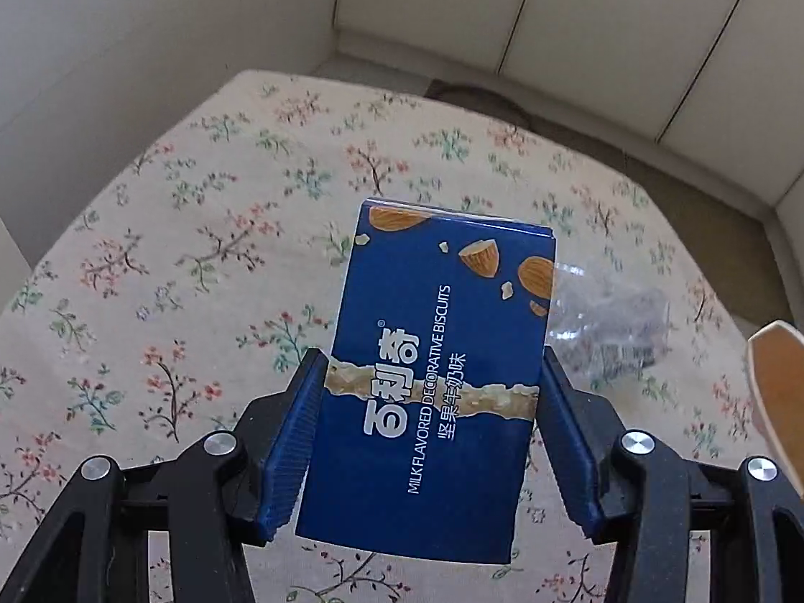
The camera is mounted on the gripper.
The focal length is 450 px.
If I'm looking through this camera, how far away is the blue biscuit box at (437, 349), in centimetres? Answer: Its depth is about 10.7 cm.
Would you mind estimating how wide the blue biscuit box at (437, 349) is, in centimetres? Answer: Somewhere near 5.2 cm.
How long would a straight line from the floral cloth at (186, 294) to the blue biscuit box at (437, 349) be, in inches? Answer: Around 8.2 in, point to point.
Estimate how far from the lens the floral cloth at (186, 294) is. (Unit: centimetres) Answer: The depth is 24.7 cm.
